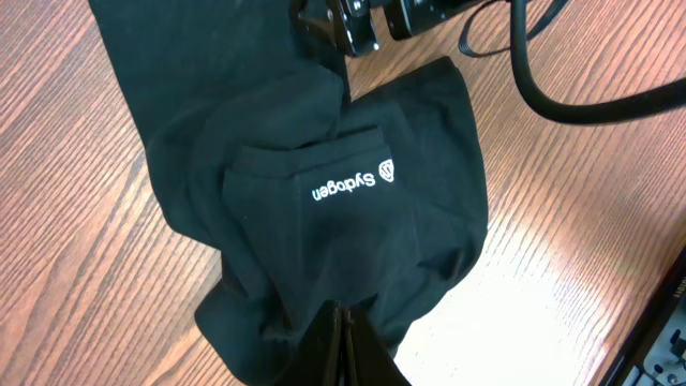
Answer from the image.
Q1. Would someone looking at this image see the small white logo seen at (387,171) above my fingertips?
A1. yes

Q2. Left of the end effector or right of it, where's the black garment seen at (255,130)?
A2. left

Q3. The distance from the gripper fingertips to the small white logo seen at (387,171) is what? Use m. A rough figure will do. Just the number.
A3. 0.22

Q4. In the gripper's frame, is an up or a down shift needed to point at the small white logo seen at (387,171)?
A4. down

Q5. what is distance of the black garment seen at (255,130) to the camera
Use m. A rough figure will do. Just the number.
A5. 0.28

